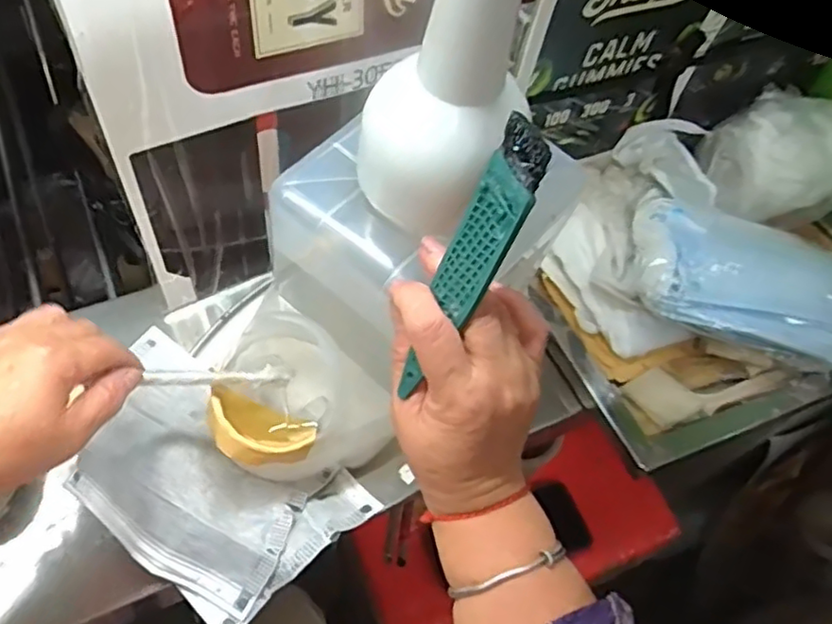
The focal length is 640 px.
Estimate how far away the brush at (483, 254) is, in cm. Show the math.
Opposite edges: (537, 127), (406, 400)
Actual span across the view: about 14.2 cm
Apparent span = sqrt((537 - 406)^2 + (400 - 127)^2) = 303 px
Distance from the camera = focal length * actual span / apparent span = 640 * 14.2 / 303 = 30.0 cm
